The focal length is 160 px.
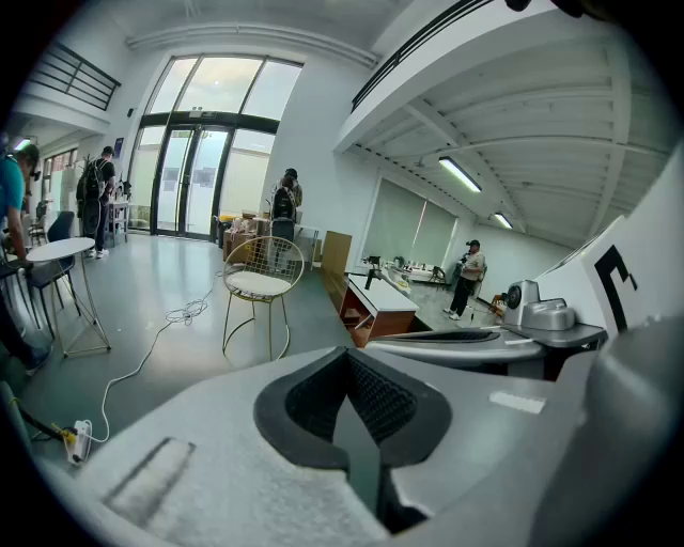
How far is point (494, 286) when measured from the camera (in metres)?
3.963

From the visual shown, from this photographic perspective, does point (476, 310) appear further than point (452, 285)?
No

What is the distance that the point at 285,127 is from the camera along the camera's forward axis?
2337 millimetres

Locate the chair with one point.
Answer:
(280,255)

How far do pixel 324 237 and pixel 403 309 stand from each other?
258.6cm

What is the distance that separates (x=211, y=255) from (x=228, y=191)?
143.7 cm

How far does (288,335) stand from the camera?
1192 millimetres

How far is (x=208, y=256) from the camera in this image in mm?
2143

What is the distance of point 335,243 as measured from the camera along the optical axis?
336.8cm

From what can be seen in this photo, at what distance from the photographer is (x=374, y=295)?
123.2 cm

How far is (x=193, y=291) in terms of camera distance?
4.225 feet

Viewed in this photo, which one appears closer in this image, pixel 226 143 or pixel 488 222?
pixel 226 143

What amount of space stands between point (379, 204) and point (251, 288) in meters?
3.454

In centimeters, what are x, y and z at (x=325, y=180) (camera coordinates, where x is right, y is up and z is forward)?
(-35.7, 184.6, 293.3)

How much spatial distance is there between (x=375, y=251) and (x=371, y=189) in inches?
57.90

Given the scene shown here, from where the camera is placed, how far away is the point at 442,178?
9.729 ft

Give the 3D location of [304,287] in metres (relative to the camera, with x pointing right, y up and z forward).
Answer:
(-0.514, -0.195, 2.070)

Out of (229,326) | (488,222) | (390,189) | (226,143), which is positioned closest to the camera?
(229,326)
